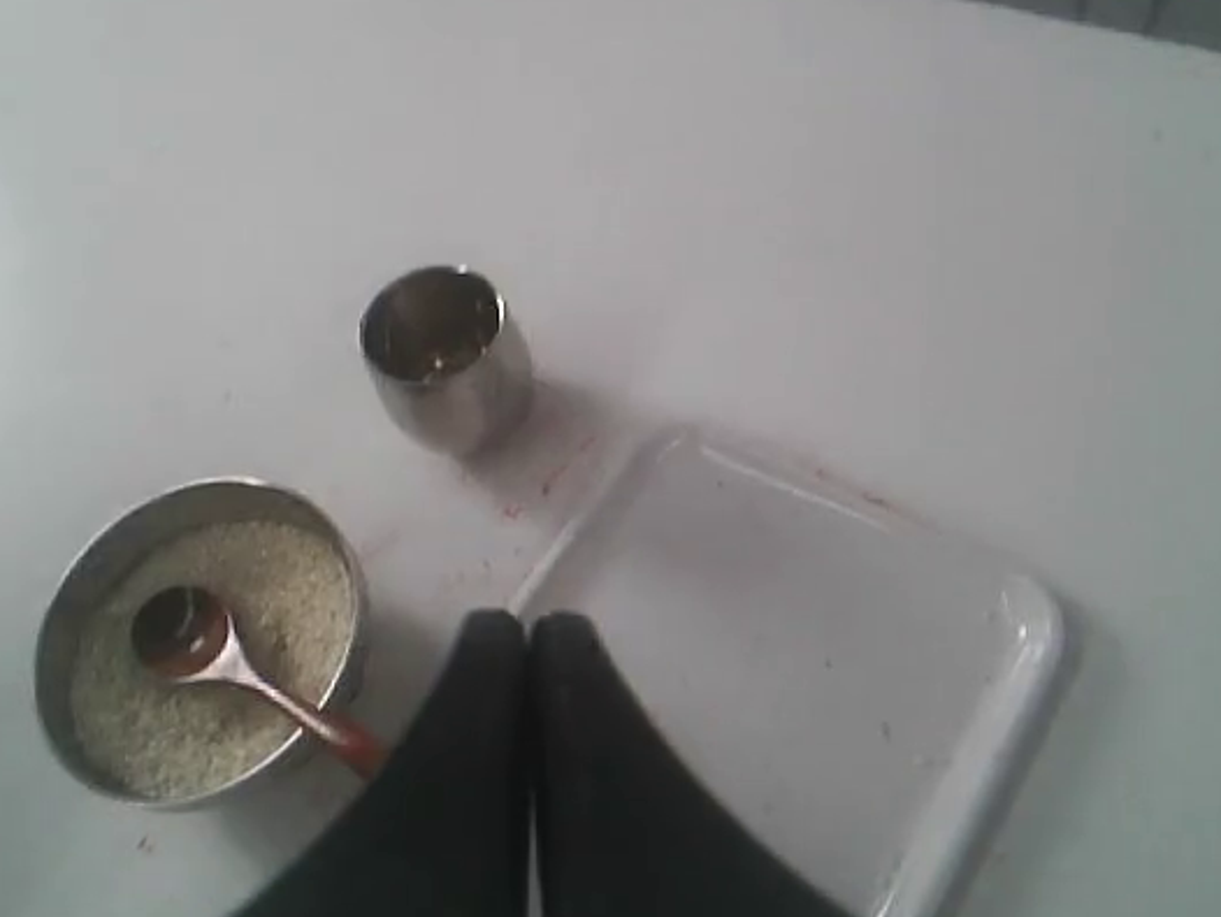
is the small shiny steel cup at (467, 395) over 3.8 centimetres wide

yes

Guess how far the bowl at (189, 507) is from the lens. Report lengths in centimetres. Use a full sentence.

The distance between the lens and the bowl at (189, 507) is 52.3 centimetres.

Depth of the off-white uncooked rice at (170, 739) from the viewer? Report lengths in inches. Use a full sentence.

Seen from the camera, the off-white uncooked rice at (170, 739) lies at a depth of 18.5 inches.

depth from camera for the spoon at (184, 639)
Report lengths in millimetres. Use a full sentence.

The spoon at (184, 639) has a depth from the camera of 496 millimetres.

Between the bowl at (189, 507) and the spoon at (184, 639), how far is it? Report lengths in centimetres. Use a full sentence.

Measured point to point, the spoon at (184, 639) and the bowl at (189, 507) are 6.1 centimetres apart.

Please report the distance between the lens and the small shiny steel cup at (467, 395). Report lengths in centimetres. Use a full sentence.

The small shiny steel cup at (467, 395) sits 52.3 centimetres from the camera.

